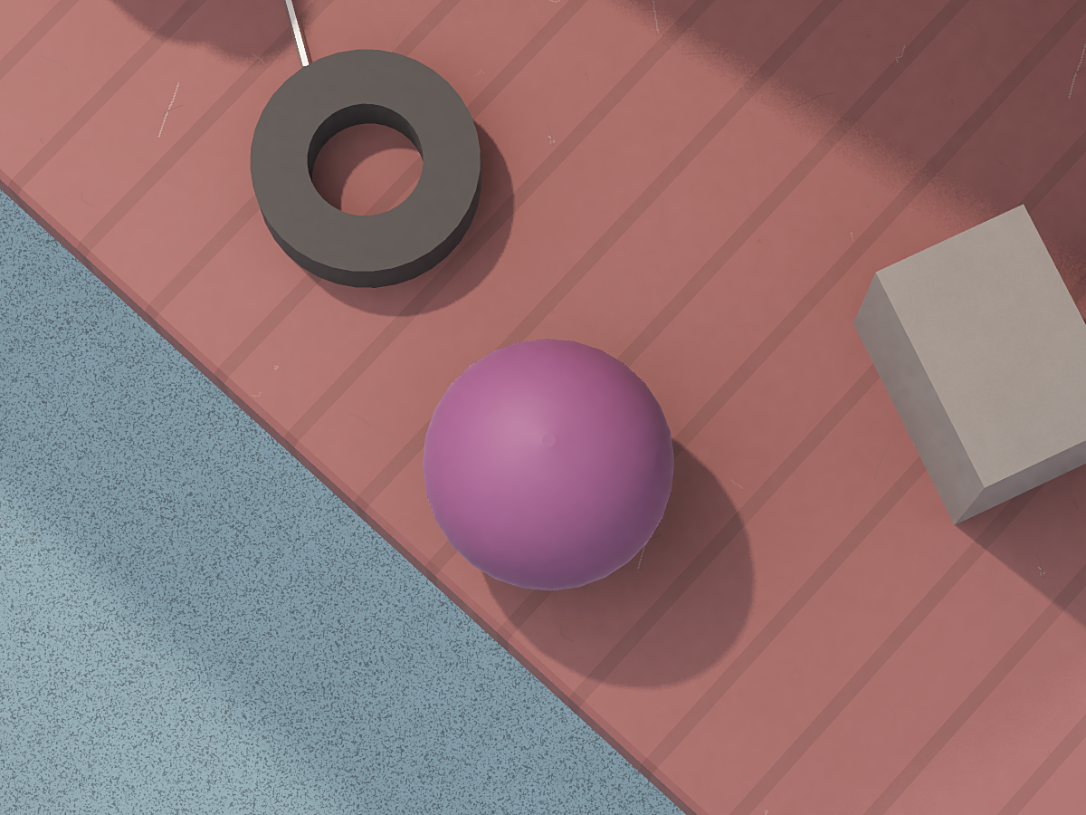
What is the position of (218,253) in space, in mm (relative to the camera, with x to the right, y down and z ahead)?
(-91, -43, 874)

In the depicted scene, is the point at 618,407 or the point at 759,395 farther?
the point at 759,395

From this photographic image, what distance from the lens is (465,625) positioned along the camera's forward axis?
5.676 feet

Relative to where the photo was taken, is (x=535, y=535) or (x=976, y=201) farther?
(x=976, y=201)

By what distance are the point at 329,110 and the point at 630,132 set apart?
0.09 m

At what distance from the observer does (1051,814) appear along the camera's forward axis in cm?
84.4

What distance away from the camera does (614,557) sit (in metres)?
0.81

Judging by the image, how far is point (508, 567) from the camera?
811 millimetres

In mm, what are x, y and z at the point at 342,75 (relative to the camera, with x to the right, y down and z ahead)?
(-56, -92, 865)

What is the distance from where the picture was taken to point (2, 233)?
1774mm

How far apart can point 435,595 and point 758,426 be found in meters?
0.88

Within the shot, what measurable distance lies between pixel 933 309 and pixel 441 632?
94.4 cm

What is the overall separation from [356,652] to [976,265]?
95.5 cm

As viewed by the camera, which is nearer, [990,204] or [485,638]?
[990,204]

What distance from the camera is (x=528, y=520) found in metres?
0.80

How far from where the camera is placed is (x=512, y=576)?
816 millimetres

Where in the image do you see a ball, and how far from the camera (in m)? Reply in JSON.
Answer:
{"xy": [548, 464], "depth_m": 0.795}

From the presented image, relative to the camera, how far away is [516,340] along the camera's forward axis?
87.0 cm
